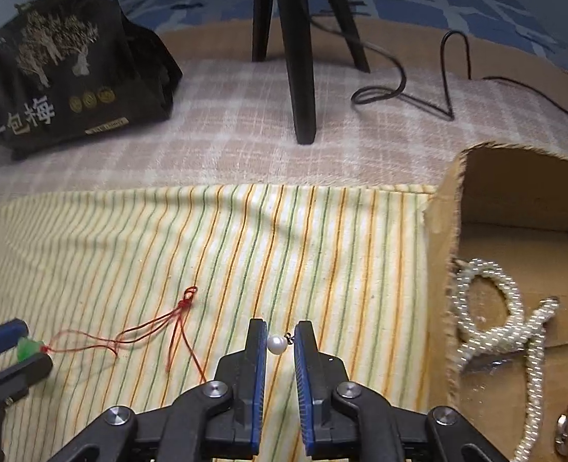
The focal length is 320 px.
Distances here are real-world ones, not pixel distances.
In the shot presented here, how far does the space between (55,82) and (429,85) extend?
33.4 cm

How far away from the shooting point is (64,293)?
180 millimetres

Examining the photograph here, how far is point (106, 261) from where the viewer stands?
0.188 metres

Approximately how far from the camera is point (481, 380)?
12.7cm

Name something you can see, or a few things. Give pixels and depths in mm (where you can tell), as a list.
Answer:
- cord (187, 302)
- black tripod (298, 42): 187 mm
- open brown cardboard box (443, 217)
- small white pearl earring (277, 343)
- pendant (26, 347): 138 mm
- black printed snack bag (61, 68): 191 mm

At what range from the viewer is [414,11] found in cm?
36.6

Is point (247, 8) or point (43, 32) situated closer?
point (43, 32)

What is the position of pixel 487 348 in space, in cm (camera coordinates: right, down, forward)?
(9.8, 5.5, 12.1)

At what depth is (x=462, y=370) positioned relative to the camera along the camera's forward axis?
13.2 cm

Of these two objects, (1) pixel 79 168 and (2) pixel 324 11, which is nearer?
(1) pixel 79 168

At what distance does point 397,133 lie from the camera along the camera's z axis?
0.219 meters

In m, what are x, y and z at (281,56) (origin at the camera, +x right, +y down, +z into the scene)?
(-0.002, -0.175, 0.284)

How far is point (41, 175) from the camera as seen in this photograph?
0.245 meters

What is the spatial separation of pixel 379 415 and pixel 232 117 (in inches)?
9.19

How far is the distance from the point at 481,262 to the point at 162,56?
29.0 cm

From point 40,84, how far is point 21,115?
50 mm

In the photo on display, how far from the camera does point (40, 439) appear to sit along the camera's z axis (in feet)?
0.426

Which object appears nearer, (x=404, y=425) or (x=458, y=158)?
(x=404, y=425)
